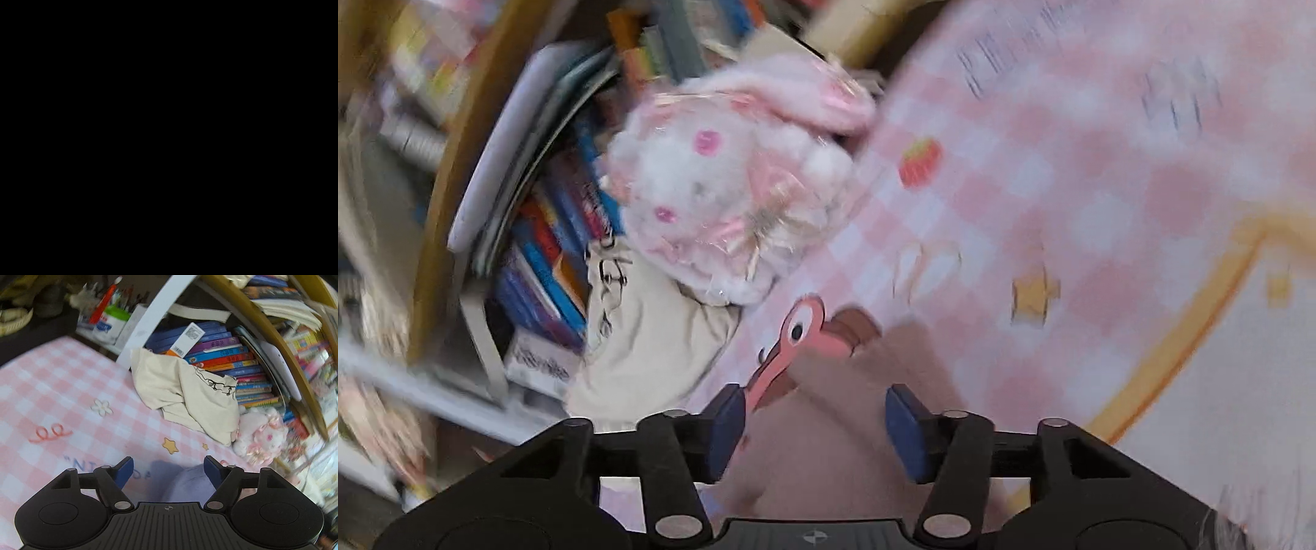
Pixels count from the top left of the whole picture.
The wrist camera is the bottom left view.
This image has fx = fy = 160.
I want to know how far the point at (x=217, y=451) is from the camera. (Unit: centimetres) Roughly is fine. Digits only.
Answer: 38
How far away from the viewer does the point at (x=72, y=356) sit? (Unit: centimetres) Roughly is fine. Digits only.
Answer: 27
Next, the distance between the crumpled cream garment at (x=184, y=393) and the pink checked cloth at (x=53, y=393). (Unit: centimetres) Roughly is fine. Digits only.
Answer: 27
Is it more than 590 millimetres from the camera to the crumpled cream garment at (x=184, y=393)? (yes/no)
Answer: no
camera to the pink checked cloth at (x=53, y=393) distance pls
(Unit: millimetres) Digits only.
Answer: 197
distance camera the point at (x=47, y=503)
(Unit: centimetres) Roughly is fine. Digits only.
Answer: 5
